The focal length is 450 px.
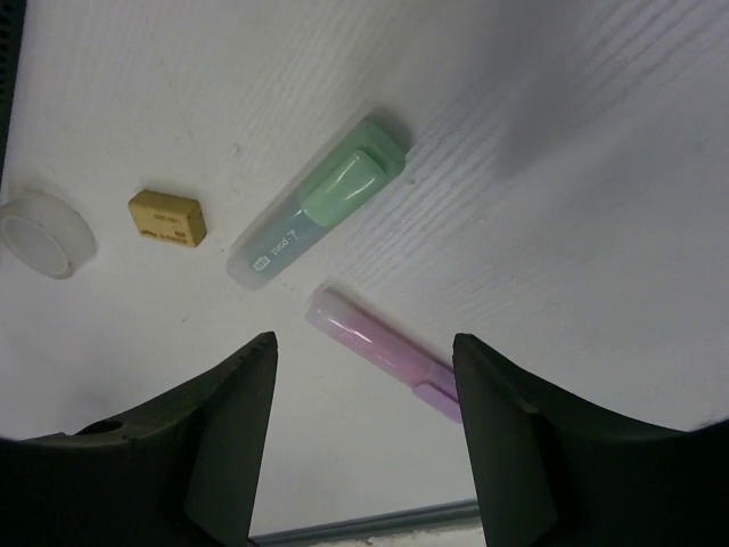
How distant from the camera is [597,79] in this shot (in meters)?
0.135

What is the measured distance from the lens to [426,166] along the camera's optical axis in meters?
0.171

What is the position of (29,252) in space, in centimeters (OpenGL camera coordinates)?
(-20.1, 1.4, -26.1)

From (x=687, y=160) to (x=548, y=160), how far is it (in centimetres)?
4.2

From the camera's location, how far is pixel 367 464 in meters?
0.369

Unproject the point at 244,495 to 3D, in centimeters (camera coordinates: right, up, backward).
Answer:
(-3.1, -5.4, -11.1)

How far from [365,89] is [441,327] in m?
0.124

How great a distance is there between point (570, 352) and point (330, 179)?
0.143m

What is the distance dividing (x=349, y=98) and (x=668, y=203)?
0.388ft

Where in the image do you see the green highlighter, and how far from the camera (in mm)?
[325,199], 174 mm

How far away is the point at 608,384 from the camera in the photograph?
0.738 feet

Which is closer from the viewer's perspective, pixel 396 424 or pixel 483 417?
pixel 483 417

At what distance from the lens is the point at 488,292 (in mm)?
205

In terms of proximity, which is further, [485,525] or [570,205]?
[570,205]

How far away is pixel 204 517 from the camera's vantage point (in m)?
0.084

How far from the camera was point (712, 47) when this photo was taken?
123mm

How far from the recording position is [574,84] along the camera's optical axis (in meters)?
0.138

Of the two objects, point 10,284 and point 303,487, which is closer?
point 10,284
